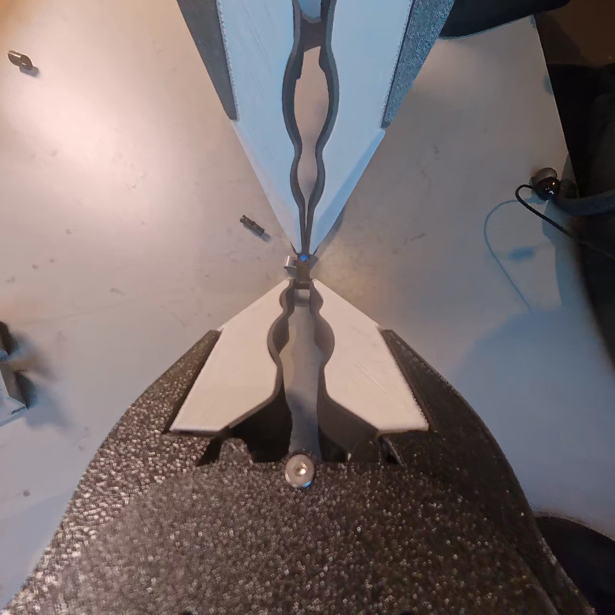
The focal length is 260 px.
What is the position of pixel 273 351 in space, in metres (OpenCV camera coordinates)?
(-0.012, 0.015, 0.088)

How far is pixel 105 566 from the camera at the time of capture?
0.133ft

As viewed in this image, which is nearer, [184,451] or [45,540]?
[184,451]

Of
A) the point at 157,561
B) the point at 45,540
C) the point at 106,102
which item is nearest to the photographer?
the point at 157,561

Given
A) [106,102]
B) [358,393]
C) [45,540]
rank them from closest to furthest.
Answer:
[358,393], [45,540], [106,102]

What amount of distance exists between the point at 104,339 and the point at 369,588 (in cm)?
17.1

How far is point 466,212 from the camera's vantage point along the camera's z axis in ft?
0.595

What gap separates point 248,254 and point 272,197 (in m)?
0.052

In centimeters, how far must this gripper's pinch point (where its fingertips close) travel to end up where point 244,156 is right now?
10.0

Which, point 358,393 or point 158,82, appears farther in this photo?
point 158,82

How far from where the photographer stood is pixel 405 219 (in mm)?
177

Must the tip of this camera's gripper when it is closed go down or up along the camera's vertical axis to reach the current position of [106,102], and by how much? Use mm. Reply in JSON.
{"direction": "up", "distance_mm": 123}

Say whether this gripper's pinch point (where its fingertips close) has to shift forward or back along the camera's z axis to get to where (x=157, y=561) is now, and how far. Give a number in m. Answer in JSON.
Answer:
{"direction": "back", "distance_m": 0.112}

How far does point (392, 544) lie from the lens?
0.140ft

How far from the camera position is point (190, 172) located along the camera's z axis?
170 millimetres

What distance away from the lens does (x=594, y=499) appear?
158mm

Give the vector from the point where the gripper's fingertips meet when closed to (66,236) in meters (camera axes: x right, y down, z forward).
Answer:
(-0.147, -0.029, 0.005)

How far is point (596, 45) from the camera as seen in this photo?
255 millimetres

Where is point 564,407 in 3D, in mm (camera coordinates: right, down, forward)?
(165, 64, 165)

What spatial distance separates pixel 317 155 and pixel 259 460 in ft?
0.518

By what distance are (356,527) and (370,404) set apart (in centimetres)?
2.9

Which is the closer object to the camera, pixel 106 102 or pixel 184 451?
pixel 184 451

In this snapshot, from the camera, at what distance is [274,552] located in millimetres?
42

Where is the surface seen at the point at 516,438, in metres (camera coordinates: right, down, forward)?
(0.130, 0.081, 0.160)

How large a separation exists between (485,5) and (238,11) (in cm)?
23.2

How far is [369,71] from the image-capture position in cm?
9.0

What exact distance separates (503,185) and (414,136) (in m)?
0.073
